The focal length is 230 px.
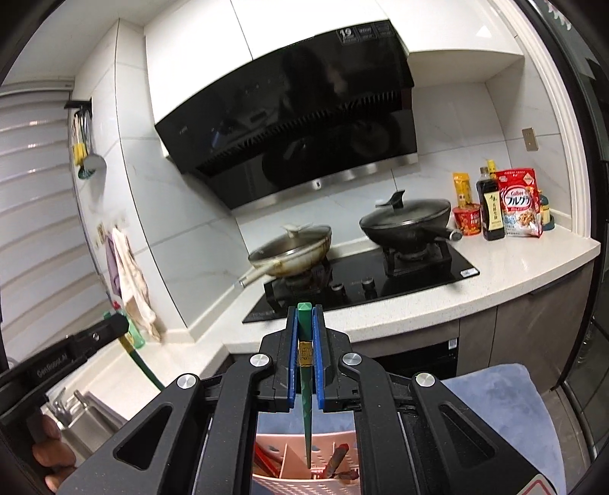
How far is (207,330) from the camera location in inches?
30.17

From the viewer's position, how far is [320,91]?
0.585 metres

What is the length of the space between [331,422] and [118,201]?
88.2cm

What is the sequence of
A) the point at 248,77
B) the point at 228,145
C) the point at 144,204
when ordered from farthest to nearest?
the point at 228,145 → the point at 144,204 → the point at 248,77

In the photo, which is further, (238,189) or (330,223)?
(330,223)

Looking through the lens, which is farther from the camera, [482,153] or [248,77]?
[482,153]

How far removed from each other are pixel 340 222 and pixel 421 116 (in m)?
0.634

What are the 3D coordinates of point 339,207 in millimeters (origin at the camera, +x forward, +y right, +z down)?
(1041, 151, -217)

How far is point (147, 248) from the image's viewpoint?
62.8 cm

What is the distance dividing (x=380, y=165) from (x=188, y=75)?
83.2 cm

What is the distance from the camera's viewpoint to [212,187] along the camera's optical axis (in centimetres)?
96.7

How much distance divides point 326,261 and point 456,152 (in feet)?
2.556

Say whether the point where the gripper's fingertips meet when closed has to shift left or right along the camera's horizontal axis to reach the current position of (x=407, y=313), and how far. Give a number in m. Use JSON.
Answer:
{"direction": "right", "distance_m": 0.244}

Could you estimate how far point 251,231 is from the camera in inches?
46.22

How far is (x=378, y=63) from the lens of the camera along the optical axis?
493 millimetres

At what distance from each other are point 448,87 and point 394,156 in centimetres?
50.0

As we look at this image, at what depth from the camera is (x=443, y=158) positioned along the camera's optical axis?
2.816 ft

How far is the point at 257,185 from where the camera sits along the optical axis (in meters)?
0.974

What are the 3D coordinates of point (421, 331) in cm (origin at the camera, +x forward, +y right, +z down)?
(51.9, 28.9, 18.9)

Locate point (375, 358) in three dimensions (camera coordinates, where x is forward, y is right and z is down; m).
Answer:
(0.576, 0.186, 0.278)

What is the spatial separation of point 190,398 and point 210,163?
0.937 metres

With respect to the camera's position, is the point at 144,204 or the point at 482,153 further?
the point at 482,153

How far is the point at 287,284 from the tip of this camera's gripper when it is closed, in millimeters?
755

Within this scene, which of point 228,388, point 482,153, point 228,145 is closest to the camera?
point 228,388

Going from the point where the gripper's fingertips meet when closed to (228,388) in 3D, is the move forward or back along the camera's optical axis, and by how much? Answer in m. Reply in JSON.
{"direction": "back", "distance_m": 0.068}

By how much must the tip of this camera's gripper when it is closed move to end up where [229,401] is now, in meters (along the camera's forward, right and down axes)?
(-0.073, -0.023, 0.005)

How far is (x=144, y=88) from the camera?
24.03 inches
